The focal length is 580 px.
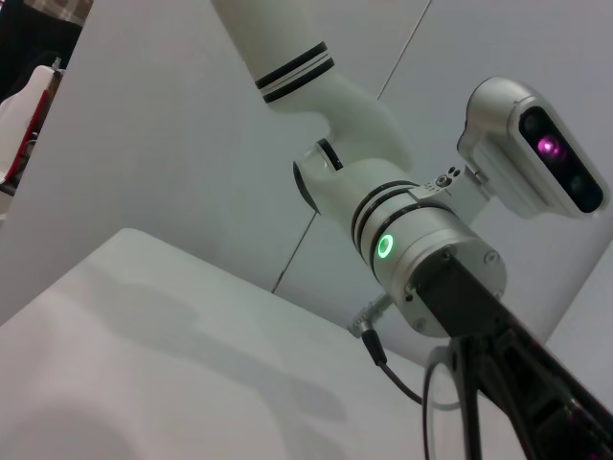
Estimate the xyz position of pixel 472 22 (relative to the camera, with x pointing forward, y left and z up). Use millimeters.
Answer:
(730, -199, 262)

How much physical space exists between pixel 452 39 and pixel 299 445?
521 mm

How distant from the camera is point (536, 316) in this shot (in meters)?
0.847

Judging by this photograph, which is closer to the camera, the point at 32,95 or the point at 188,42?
the point at 188,42

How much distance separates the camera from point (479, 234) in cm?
81.4

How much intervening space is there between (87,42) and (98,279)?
0.350m

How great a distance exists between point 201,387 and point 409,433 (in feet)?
0.820

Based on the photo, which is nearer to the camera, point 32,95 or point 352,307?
point 352,307

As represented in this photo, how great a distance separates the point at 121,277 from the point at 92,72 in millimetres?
311

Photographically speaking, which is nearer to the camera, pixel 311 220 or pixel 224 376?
pixel 224 376

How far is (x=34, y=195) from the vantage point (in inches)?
32.08

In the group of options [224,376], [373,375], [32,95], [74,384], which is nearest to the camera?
[74,384]

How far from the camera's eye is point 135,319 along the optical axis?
1.804 ft

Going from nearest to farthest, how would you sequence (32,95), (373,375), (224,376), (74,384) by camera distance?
(74,384), (224,376), (373,375), (32,95)

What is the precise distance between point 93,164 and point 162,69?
162mm

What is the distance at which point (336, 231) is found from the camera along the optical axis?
0.807m

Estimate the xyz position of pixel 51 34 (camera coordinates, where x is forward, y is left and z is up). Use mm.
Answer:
(1954, 873, 658)

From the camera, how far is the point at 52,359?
0.432 meters

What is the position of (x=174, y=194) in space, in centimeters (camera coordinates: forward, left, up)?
(80.3, 19.1, 5.3)

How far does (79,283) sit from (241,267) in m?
0.295

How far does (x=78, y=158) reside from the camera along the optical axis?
31.34 inches

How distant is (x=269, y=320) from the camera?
2.336 feet

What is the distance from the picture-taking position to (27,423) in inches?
14.30
